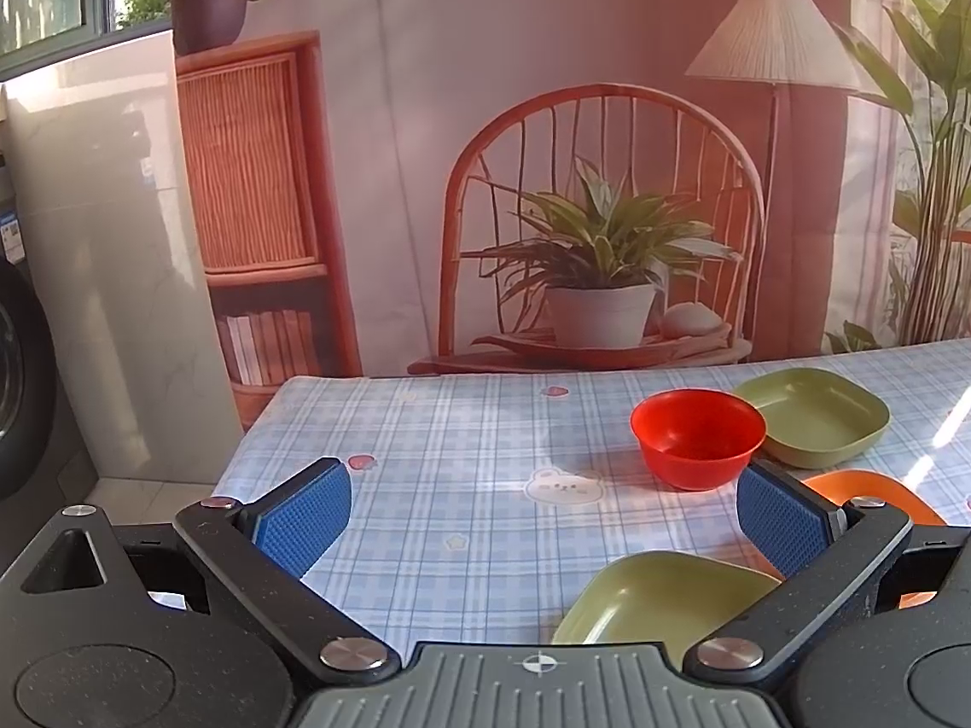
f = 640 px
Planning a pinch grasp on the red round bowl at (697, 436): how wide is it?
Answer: The red round bowl at (697, 436): about 111 mm.
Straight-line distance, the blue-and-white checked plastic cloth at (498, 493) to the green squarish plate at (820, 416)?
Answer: About 336 mm.
